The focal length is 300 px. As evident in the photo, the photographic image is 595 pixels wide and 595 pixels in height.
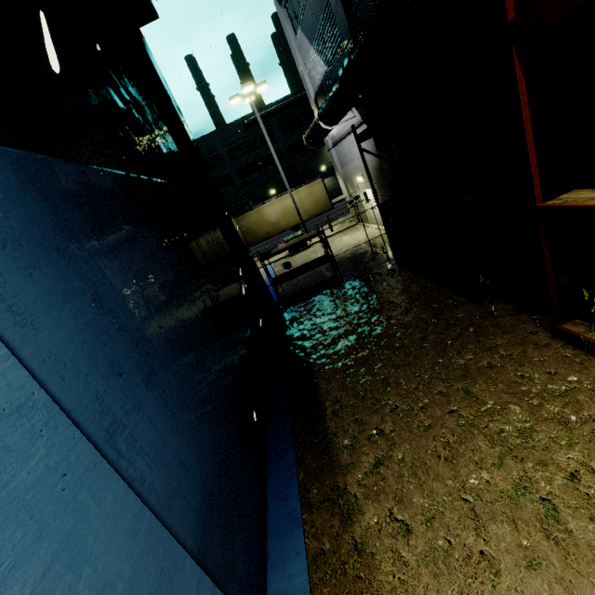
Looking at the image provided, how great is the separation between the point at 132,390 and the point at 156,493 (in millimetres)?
868

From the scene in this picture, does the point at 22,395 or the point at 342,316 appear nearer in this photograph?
the point at 22,395

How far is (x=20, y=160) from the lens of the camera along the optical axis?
2580mm

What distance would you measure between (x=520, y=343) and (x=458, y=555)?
3511 mm

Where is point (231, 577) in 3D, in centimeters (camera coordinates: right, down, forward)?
(-64, 268, 284)

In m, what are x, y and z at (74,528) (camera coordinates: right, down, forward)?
(-0.93, 0.96, 1.24)

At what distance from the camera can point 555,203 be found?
3.96m

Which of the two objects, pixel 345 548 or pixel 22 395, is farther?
pixel 345 548

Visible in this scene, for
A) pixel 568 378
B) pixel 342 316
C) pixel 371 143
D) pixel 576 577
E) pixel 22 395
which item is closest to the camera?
pixel 22 395

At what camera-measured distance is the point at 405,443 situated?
4285 mm

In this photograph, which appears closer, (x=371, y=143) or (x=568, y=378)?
(x=568, y=378)

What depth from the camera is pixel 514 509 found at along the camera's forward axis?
122 inches

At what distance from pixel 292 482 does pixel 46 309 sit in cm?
392

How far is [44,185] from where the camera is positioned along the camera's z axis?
2723 mm

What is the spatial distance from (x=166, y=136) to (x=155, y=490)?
8.97 meters

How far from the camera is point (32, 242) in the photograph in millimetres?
2314

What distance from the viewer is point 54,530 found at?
3.82 feet

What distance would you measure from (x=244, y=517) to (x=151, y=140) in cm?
741

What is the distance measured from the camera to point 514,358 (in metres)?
4.83

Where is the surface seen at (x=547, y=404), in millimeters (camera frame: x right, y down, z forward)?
(3305, 1422, 3939)

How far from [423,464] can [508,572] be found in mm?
1266

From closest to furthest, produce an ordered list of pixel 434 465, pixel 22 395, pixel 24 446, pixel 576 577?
1. pixel 24 446
2. pixel 22 395
3. pixel 576 577
4. pixel 434 465

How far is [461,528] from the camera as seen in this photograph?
10.3ft
